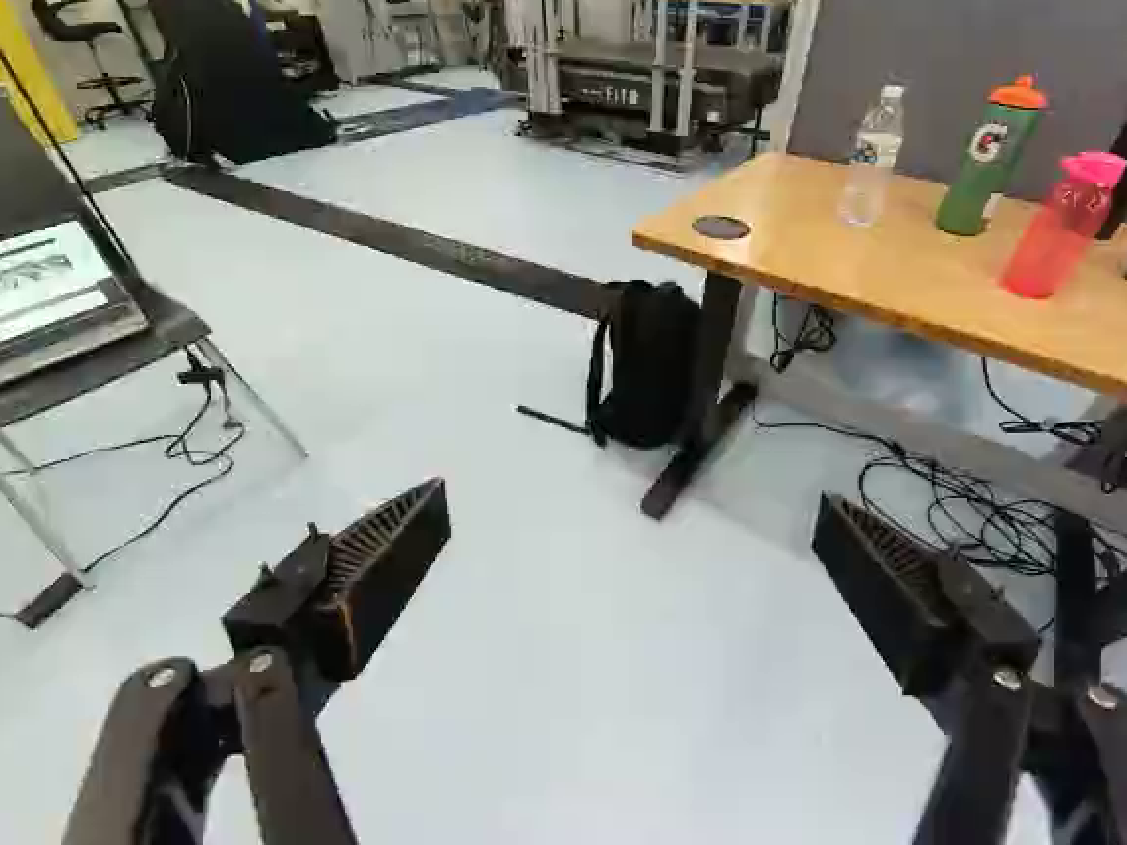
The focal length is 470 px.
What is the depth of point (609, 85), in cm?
300.7
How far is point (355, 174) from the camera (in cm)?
294.7
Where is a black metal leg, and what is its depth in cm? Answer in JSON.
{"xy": [712, 416], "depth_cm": 118.4}
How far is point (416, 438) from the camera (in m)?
1.277
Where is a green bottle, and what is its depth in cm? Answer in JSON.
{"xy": [1017, 105], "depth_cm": 62.3}
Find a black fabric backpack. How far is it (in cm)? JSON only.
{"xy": [649, 322], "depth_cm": 108.0}
